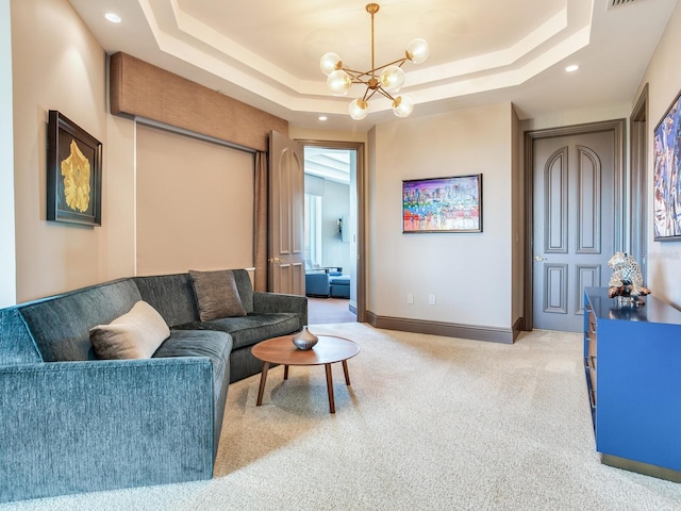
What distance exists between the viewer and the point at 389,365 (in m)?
3.40

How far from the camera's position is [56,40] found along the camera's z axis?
2.29m

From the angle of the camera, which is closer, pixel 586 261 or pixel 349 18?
pixel 349 18

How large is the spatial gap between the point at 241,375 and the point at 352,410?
0.99 metres

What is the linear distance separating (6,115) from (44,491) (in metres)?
1.68

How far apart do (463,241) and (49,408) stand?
3.84 meters

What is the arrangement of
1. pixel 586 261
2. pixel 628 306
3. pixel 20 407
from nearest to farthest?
pixel 20 407
pixel 628 306
pixel 586 261

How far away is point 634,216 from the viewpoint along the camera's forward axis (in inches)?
152

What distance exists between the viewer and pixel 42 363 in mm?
1603

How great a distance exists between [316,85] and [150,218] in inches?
86.7

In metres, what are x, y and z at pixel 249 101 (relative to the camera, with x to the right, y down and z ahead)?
(-0.94, -1.60, 4.09)

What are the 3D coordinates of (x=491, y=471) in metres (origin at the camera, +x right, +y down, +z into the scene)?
(0.70, 1.00, 1.83)

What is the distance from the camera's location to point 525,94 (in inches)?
151

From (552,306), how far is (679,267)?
7.92 ft

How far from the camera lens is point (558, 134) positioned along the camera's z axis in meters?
4.48

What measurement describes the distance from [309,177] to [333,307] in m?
3.41

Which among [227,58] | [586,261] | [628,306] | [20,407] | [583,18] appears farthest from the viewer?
[586,261]

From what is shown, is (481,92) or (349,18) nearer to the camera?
(349,18)

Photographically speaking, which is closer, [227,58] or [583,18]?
[583,18]

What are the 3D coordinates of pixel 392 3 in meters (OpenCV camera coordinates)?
(0.37, -1.80, 2.82)

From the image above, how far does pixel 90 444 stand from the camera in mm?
1615

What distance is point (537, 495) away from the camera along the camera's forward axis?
65.2 inches

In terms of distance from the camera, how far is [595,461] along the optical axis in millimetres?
1911
